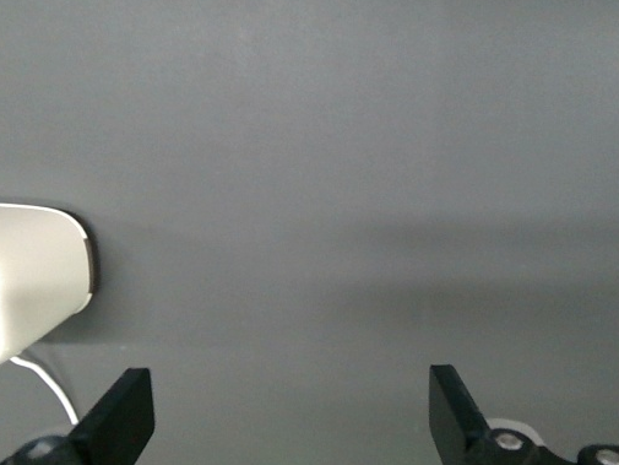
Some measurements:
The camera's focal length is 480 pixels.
- Estimate the distance from the camera to the point at 446,393.
- approximately 131 millimetres
- Please tell me the depth of the point at 130,383 as seen from the camera.
- approximately 143 millimetres
- how far away is the point at 400,403 from the camera in this shot
- approximately 599 millimetres
- How far does the point at 380,282 lie from the point of view of this shot?
- approximately 560 millimetres
